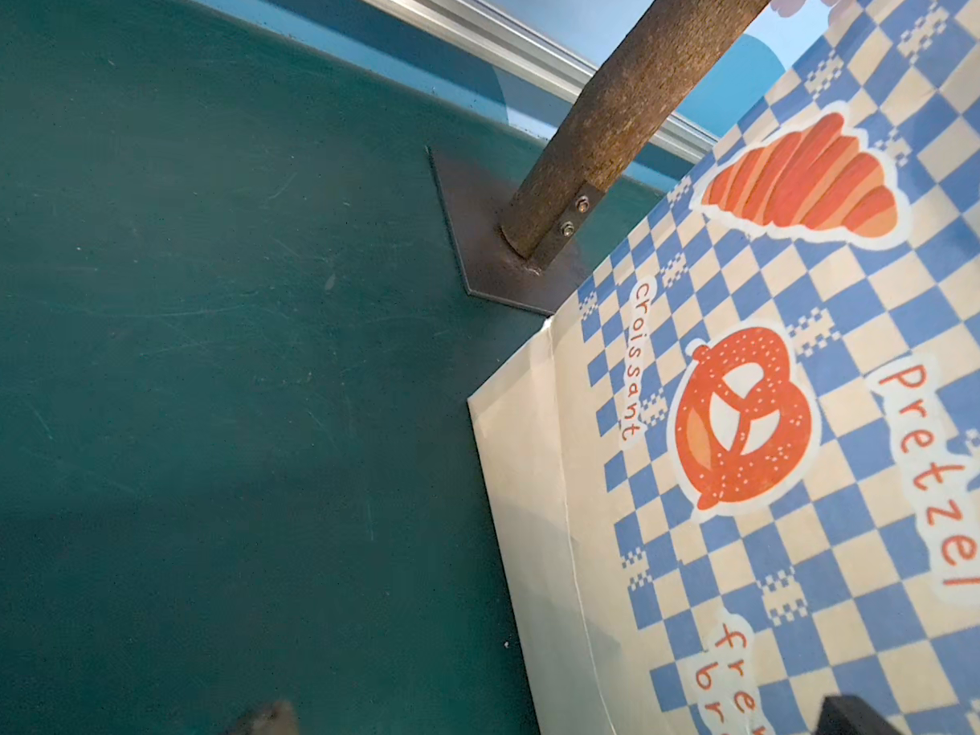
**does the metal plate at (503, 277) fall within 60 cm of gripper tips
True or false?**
True

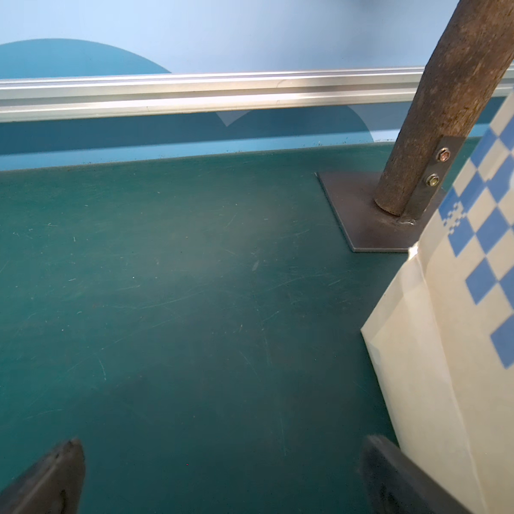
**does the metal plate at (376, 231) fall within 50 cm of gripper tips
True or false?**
True

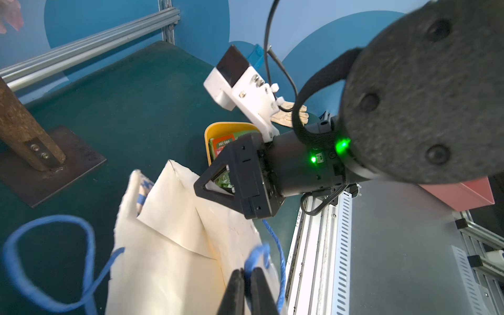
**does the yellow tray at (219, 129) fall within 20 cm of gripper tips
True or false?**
False

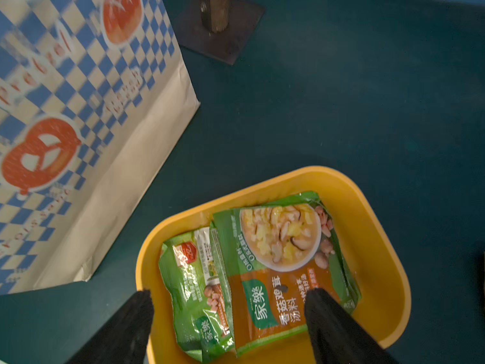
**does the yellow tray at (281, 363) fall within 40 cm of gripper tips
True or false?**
True

